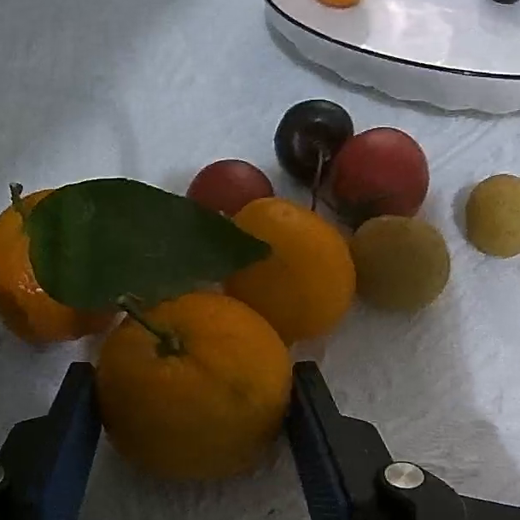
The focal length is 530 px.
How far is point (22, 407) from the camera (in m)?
0.133
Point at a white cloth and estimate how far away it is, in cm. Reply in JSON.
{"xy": [30, 66], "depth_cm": 25.7}
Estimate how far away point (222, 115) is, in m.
0.202
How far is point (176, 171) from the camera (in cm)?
18.5
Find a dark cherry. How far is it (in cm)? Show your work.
Pixel: (315, 127)
Endpoints: (286, 171), (333, 102)
Apparent size = √((333 − 286)² + (171 − 102)²) = 83 px
True size ≈ 2.6 cm
Depth = focal length × true size ÷ apparent size = 530 × 2.6 ÷ 83 = 16.6 cm
